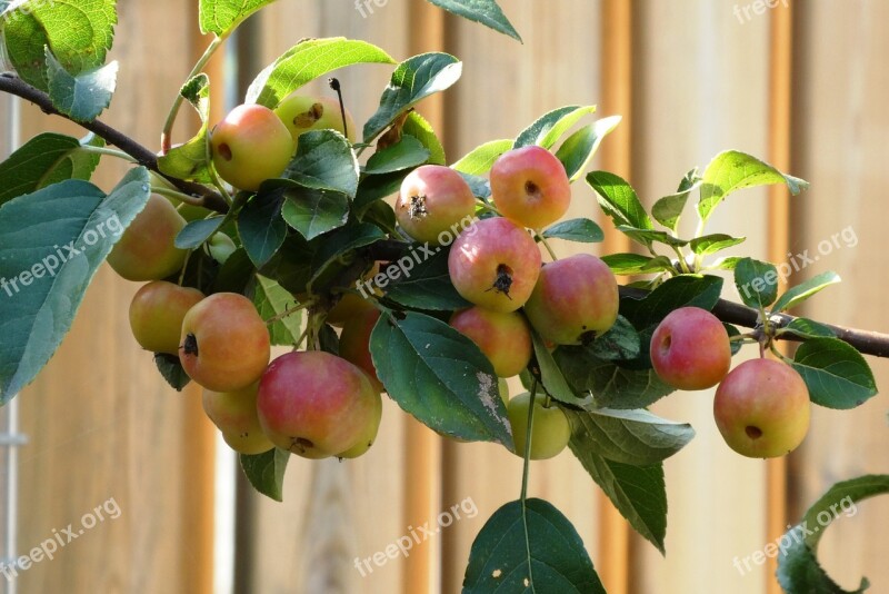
**From this photo, how wide is the crab apple @ (316, 404) (centimetres)? Use a full sentence.**
The real-world width of the crab apple @ (316, 404) is close to 3.4 cm.

**How wide does the dark green leaf @ (439, 378) measure (centimetres)? Use a full sentence.**
A grasp on the dark green leaf @ (439, 378) requires a jaw opening of about 2.7 cm.

**Length of the dark green leaf @ (439, 378) (centimetres)? Use a full sentence.**
From one end to the other, the dark green leaf @ (439, 378) is roughly 5.1 cm.

